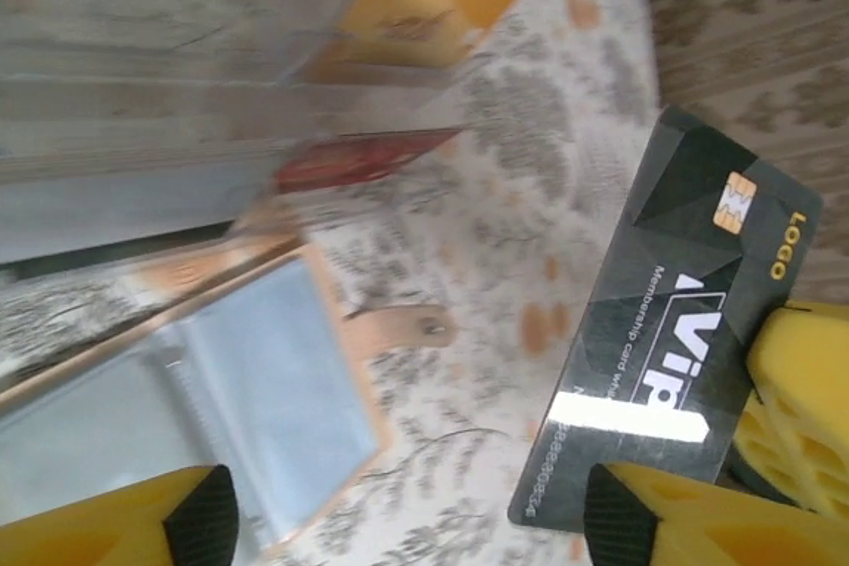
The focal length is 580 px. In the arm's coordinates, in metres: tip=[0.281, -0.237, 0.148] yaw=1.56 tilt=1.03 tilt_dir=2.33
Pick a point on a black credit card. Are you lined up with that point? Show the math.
Black credit card: pixel (715, 231)
Where the gripper would land if lowered vertically: (98, 449)
Offset right in the image ≈ 0.050 m
Offset up in the image ≈ 0.046 m
Image right, in the arm's axes = (cos(yaw), sin(yaw)) = (cos(1.56), sin(1.56)) = (0.011, 1.000)
Image up, in the arm's axes = (-sin(yaw), cos(yaw)) = (-1.000, 0.011)
Move = offset right * image right + offset up * image up = 0.050 * (0.011, 1.000) + 0.046 * (-1.000, 0.011) = (-0.045, 0.051) m
Goal = tip + move = (0.281, -0.237) + (-0.045, 0.051) = (0.236, -0.186) m
Length of the move = sqrt((-0.045)^2 + 0.051^2) = 0.068 m
Lined up (within 0.02 m)? 0.068 >= 0.02, so no
